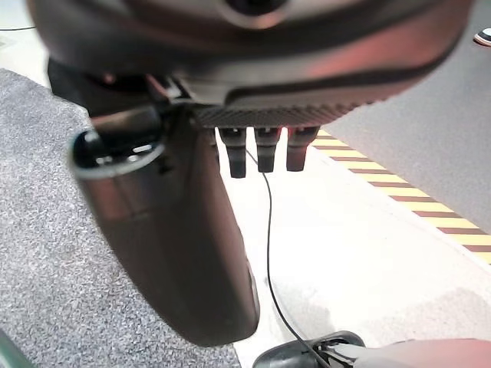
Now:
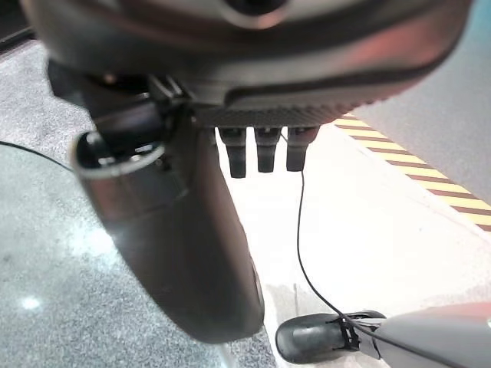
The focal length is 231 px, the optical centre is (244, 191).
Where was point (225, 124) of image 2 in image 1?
on the gripper
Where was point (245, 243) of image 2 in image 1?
on the gripper
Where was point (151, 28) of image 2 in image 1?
on the gripper
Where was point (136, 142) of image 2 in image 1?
on the gripper
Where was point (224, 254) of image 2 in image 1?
on the gripper
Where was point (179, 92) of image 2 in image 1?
on the gripper
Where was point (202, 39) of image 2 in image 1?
on the gripper
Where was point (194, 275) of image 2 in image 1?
on the gripper
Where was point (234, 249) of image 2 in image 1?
on the gripper
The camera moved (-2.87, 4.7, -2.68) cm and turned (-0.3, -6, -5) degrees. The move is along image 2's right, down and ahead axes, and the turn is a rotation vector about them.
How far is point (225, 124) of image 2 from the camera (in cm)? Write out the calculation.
Same point in image 1: it moves with the camera, so can't triangulate
Depth: about 6.4 cm
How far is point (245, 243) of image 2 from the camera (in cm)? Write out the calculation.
Same point in image 1: it moves with the camera, so can't triangulate
Depth: about 8.1 cm
